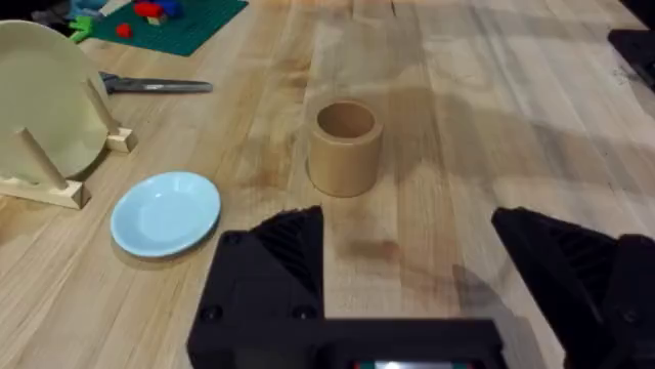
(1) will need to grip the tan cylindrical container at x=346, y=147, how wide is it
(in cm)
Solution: Edge to edge, the tan cylindrical container at x=346, y=147 spans 5.4 centimeters.
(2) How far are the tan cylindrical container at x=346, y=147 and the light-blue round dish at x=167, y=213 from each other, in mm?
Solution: Straight-line distance, the tan cylindrical container at x=346, y=147 to the light-blue round dish at x=167, y=213: 146 millimeters.
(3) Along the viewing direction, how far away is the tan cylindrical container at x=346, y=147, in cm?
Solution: The depth of the tan cylindrical container at x=346, y=147 is 26.5 centimeters.
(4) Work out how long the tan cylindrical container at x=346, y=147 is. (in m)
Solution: The longest side of the tan cylindrical container at x=346, y=147 is approximately 0.078 meters.
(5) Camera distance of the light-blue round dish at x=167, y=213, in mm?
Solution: The range from the camera to the light-blue round dish at x=167, y=213 is 285 millimeters.
